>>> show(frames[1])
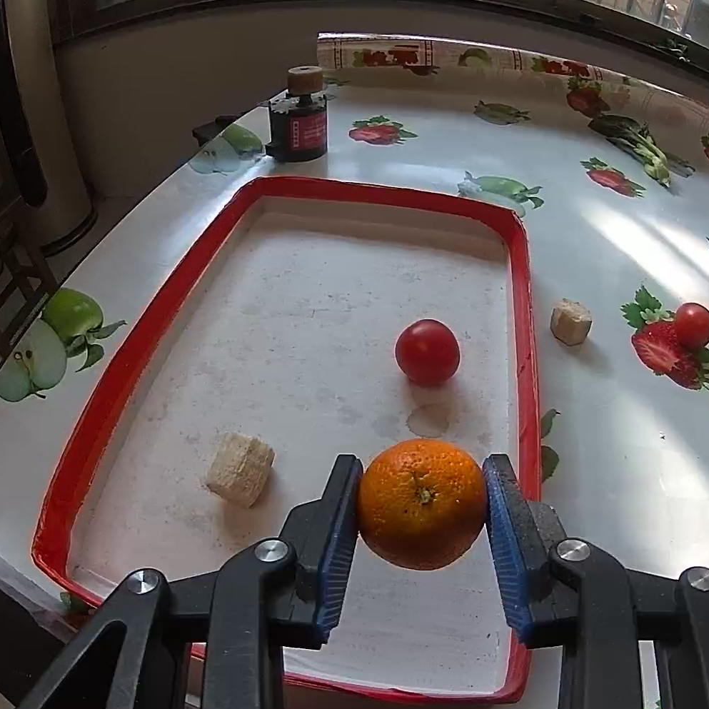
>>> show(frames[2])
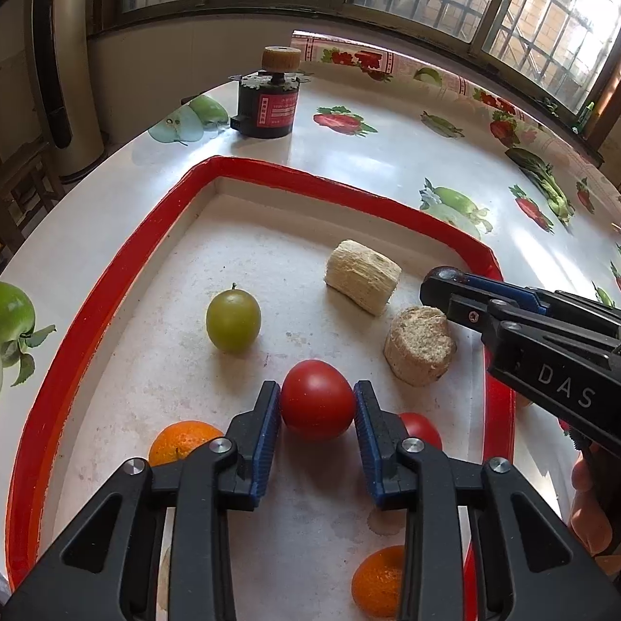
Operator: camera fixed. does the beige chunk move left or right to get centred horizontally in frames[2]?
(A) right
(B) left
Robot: B
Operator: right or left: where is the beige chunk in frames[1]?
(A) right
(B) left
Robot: B
